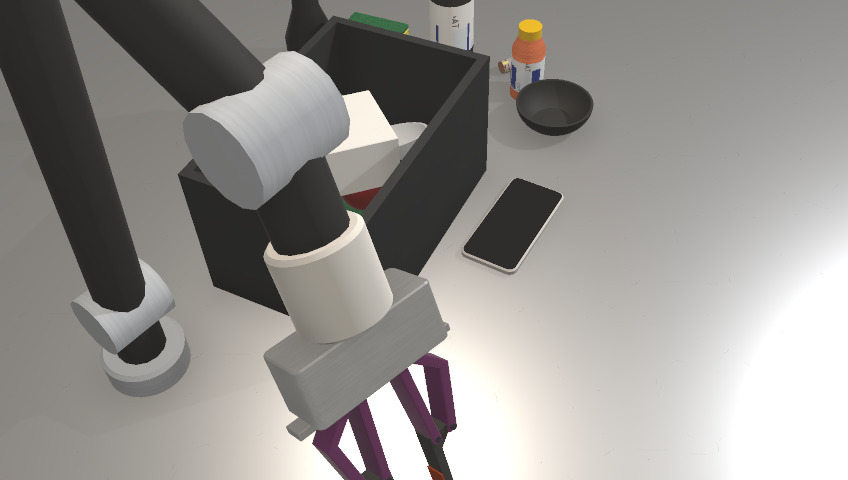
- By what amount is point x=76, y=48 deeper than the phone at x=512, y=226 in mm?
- Roughly 284 mm.
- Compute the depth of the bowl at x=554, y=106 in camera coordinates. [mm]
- Roughly 1162 mm.
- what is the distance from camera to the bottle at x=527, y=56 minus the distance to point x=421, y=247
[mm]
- Roughly 168 mm.
